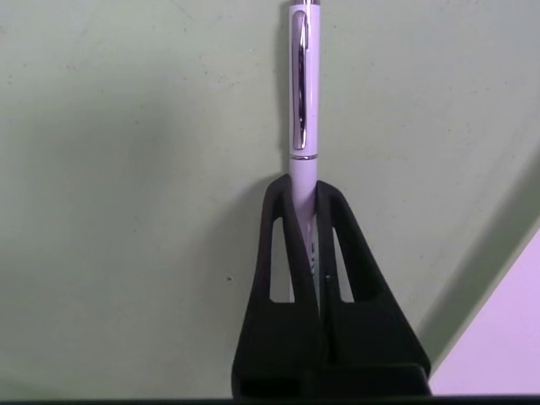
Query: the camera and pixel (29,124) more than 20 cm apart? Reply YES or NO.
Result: NO
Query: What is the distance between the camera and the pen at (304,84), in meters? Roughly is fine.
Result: about 0.11 m
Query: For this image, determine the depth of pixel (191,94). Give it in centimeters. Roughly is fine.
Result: about 12 cm
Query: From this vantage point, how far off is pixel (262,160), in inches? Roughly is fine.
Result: about 5 in
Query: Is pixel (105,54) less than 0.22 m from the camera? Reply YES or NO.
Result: YES
